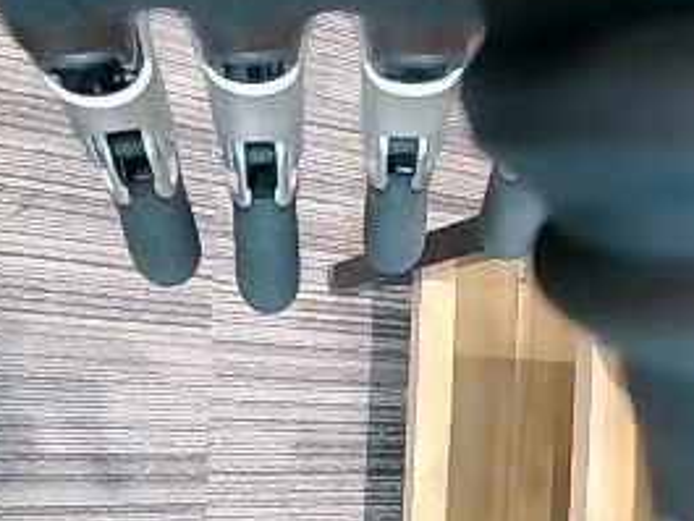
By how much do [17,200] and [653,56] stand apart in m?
0.548

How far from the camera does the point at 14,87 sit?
555mm

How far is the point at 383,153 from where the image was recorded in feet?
0.517

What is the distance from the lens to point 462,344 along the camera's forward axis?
58.3 cm

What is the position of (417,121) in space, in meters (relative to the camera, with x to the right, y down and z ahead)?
(0.012, -0.023, 0.146)

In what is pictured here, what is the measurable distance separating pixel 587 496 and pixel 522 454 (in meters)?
0.174

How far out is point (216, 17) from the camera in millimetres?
96

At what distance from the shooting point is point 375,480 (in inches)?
25.87

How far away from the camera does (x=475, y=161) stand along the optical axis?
29.36 inches

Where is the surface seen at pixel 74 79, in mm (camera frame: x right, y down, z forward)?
(-38, -25, 115)

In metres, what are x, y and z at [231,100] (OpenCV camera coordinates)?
(-0.019, -0.025, 0.133)

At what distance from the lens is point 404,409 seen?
2.224 feet

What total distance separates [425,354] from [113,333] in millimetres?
228

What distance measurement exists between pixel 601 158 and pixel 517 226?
4.04 inches

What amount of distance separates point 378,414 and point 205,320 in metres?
0.173

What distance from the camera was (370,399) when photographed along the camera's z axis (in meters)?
0.664

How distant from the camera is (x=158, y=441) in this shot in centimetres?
57.1

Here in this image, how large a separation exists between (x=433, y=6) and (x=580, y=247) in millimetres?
35
